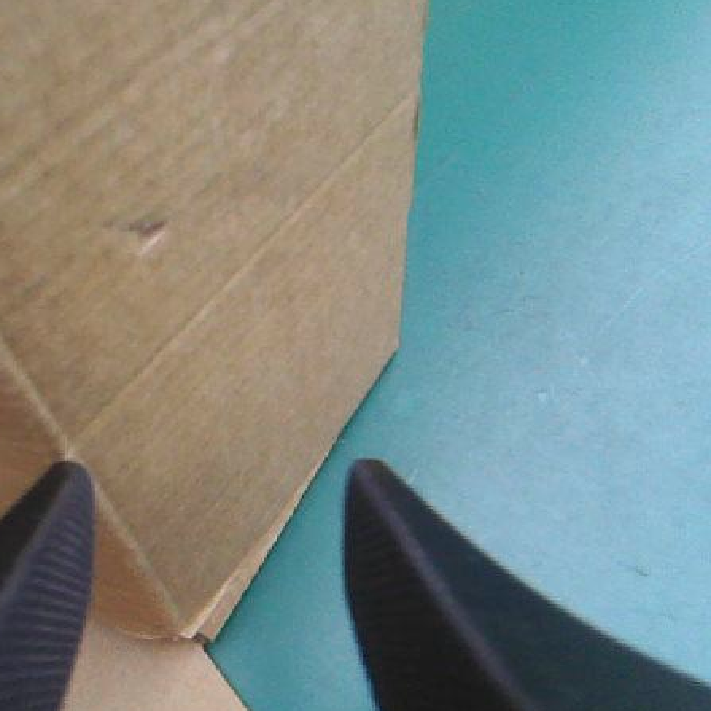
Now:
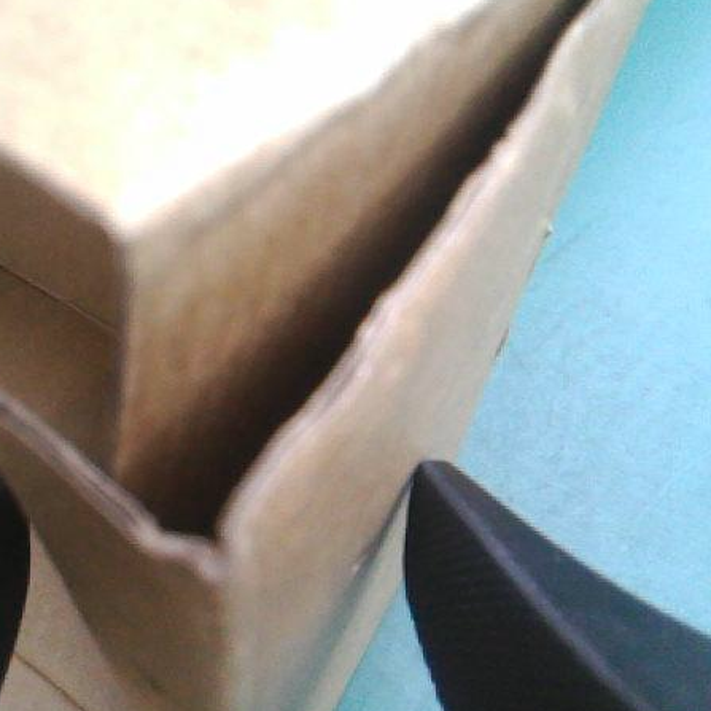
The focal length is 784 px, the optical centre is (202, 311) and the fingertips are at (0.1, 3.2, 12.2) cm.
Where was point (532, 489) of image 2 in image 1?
[491, 314]
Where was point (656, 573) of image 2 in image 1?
[615, 381]
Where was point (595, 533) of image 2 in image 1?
[557, 352]
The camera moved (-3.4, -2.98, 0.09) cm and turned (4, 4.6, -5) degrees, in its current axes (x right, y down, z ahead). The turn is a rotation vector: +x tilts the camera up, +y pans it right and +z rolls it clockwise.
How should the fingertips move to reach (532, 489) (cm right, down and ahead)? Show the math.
Match in image 1: (491, 314)
Lens distortion: small
Without the rotation = (491, 314) rotated by (-4, -4.6, 5) degrees = (419, 390)
Shift in x = 419 − 532 = -113 px
Pixels from centre = 419 − 202 = 217 px
Depth = (focal length × move right − pixels from centre × move ahead) / shift = (784 × (-3.4) − 217 × 0.09) / (-113) = (-2665.6 − 19.53) / (-113) = -2685.13 / (-113) = 23.8 cm
Right of the camera ≈ 9.9 cm
Down from the camera ≈ 5.3 cm
Offset = (right, down, depth) − fingertips = (9.9, 5.3, 23.8) − (0.1, 3.2, 12.2) = (9.8, 2.1, 11.6) cm
Is that point where the fingertips would close? no
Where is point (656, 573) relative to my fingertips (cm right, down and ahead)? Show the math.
Match in image 1: (615, 381)
Lens distortion: small
Without the rotation = (615, 381) rotated by (-4, -4.6, 5) degrees = (532, 465)
Shift in x = 532 − 656 = -124 px
Pixels from centre = 532 − 202 = 330 px
Depth = (focal length × move right − pixels from centre × move ahead) / shift = (784 × (-3.4) − 330 × 0.09) / (-124) = (-2665.6 − 29.7) / (-124) = -2695.3 / (-124) = 21.7 cm
Right of the camera = (x − centre x) × depth / focal length = (656 − 202) × 21.7 / 784 = 12.6 cm
Down from the camera = (y − centre y) × depth / focal length = (573 − 311) × 21.7 / 784 = 7.3 cm
Offset = (right, down, depth) − fingertips = (12.6, 7.3, 21.7) − (0.1, 3.2, 12.2) = (12.5, 4.1, 9.5) cm
Is that point where the fingertips would close? no
